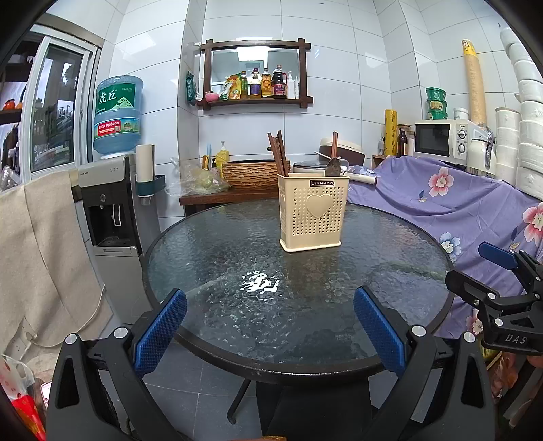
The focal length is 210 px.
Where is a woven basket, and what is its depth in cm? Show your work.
Position in the image: (257, 175)
Opposite edges: (249, 161), (250, 188)
Apparent span = sqrt((250 - 249)**2 + (188 - 161)**2) = 27 px
True span ~ 13.8 cm
Depth = focal length * true span / apparent span = 210 * 13.8 / 27 = 107.3 cm
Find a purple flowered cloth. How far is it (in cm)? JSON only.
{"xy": [411, 184], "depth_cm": 94.1}
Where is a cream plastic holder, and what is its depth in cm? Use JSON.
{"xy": [312, 199], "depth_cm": 40.1}
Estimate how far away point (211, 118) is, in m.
1.251
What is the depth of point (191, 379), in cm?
75.2
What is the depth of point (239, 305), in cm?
28.9
